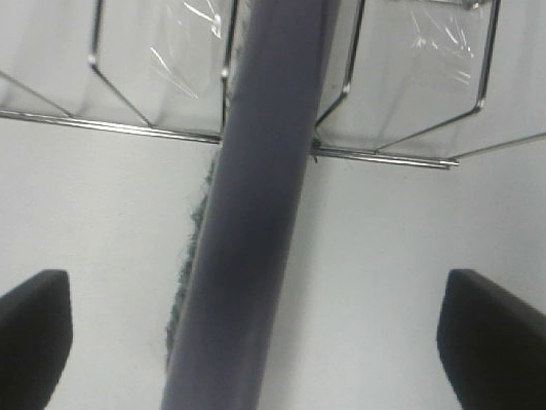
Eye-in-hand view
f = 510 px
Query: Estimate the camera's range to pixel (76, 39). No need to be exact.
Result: 243 mm.
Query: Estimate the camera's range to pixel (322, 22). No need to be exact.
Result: 158 mm.
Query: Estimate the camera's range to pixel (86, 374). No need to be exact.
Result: 263 mm.
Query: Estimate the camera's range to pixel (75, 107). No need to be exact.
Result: 247 mm.
